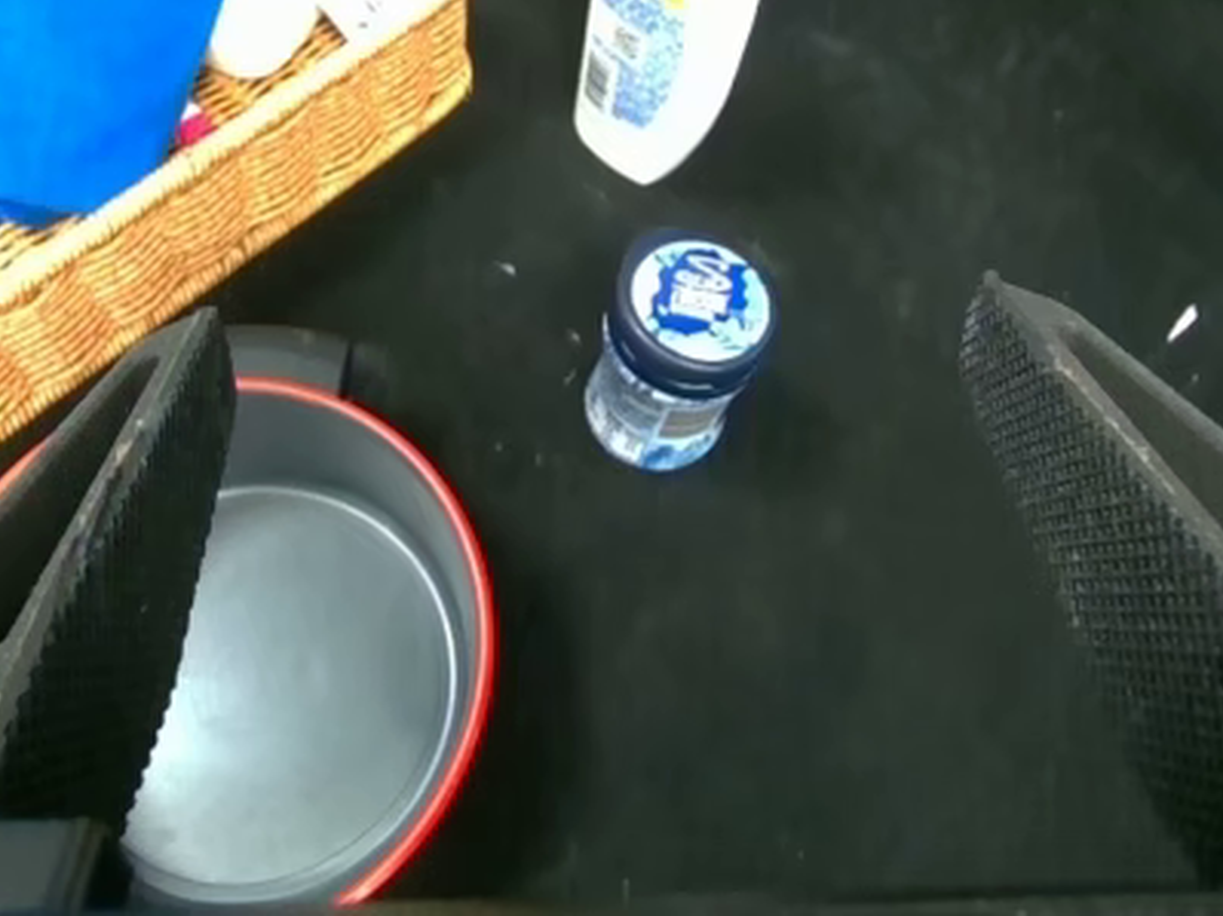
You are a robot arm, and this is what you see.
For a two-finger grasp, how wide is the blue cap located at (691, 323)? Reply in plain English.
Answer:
Around 4.4 cm, I'd say.
